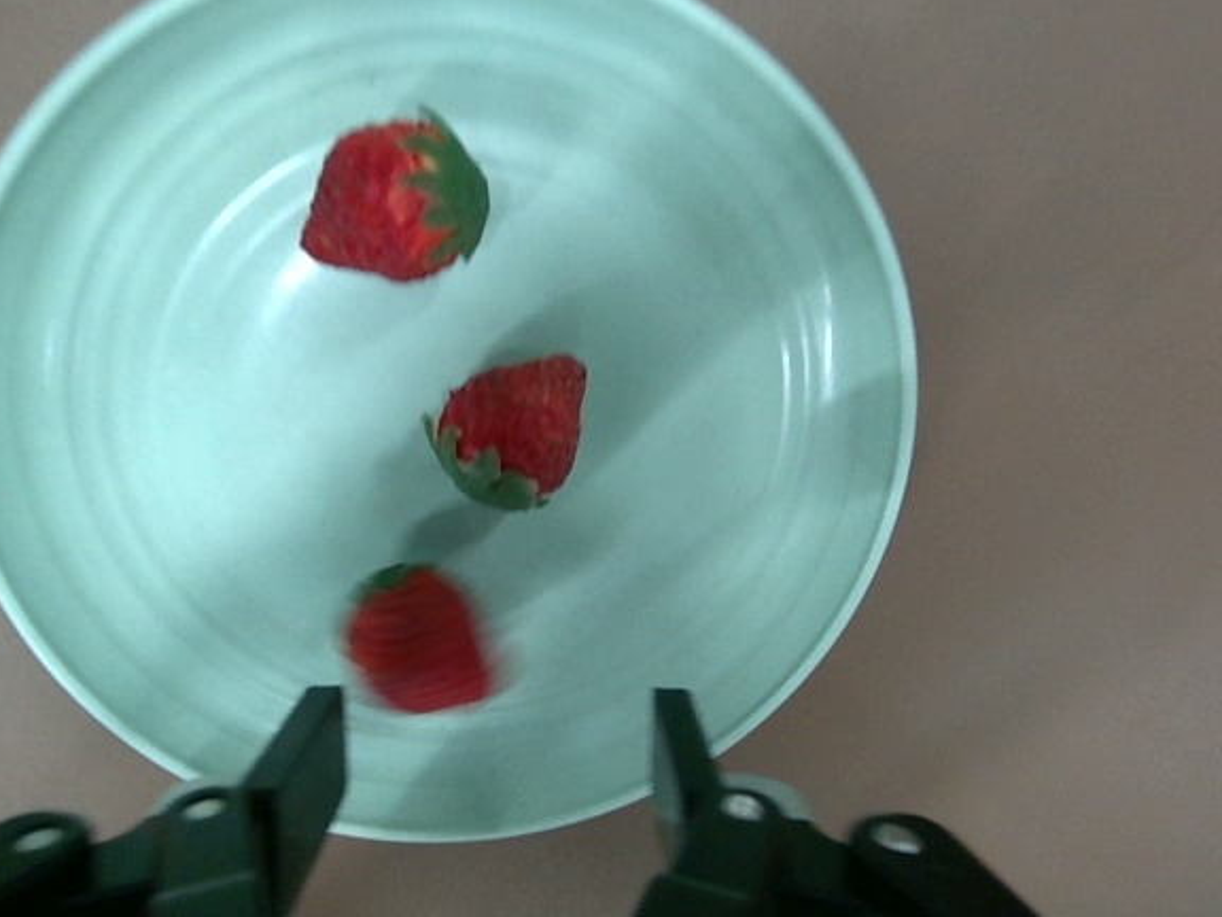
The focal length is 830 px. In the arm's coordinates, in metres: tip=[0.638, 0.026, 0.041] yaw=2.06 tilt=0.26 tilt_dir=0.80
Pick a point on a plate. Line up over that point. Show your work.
Plate: pixel (187, 451)
Where the gripper would land: (493, 613)
Offset right in the image ≈ -0.066 m
Offset up in the image ≈ 0.046 m
Image right, in the arm's axes = (cos(yaw), sin(yaw)) = (cos(2.06), sin(2.06)) = (-0.470, 0.883)
Image up, in the arm's axes = (-sin(yaw), cos(yaw)) = (-0.883, -0.470)
Move = offset right * image right + offset up * image up = -0.066 * (-0.470, 0.883) + 0.046 * (-0.883, -0.470) = (-0.010, -0.080) m
New position = tip + move = (0.638, 0.026) + (-0.010, -0.080) = (0.628, -0.054) m
Length of the move = sqrt((-0.010)^2 + (-0.080)^2) = 0.081 m
Lined up before the move (within 0.02 m)? 0.081 >= 0.02, so no
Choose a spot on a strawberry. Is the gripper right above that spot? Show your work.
Strawberry: pixel (399, 204)
Where the gripper would land: (493, 613)
Offset right in the image ≈ -0.014 m
Offset up in the image ≈ 0.100 m
Image right, in the arm's axes = (cos(yaw), sin(yaw)) = (cos(2.06), sin(2.06)) = (-0.470, 0.883)
Image up, in the arm's axes = (-sin(yaw), cos(yaw)) = (-0.883, -0.470)
Move = offset right * image right + offset up * image up = -0.014 * (-0.470, 0.883) + 0.100 * (-0.883, -0.470) = (-0.082, -0.059) m
New position = tip + move = (0.638, 0.026) + (-0.082, -0.059) = (0.556, -0.033) m
Length of the move = sqrt((-0.082)^2 + (-0.059)^2) = 0.101 m
Lined up (within 0.02 m)? 0.101 >= 0.02, so no
